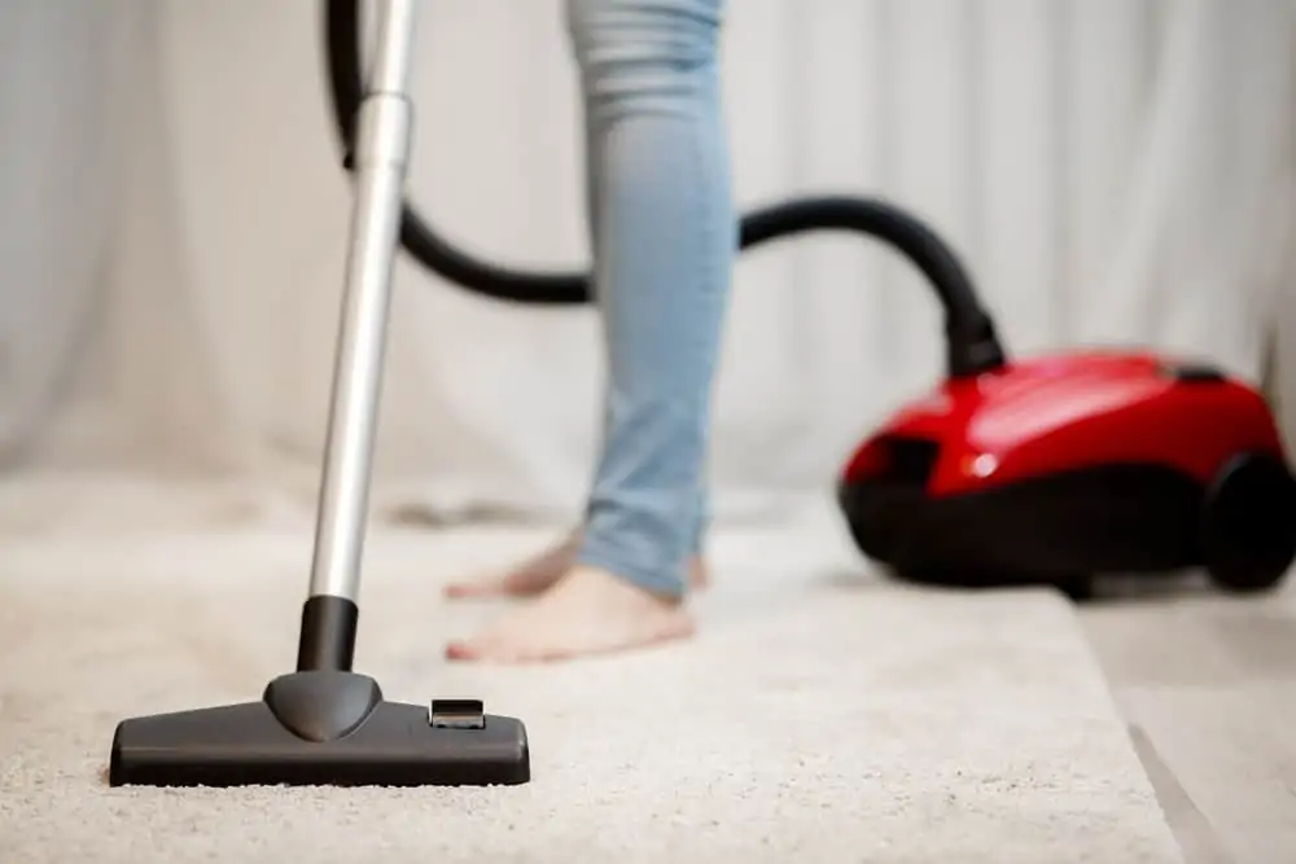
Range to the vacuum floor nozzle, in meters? roughly 1.62 m
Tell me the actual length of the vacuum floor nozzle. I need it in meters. roughly 0.27 m
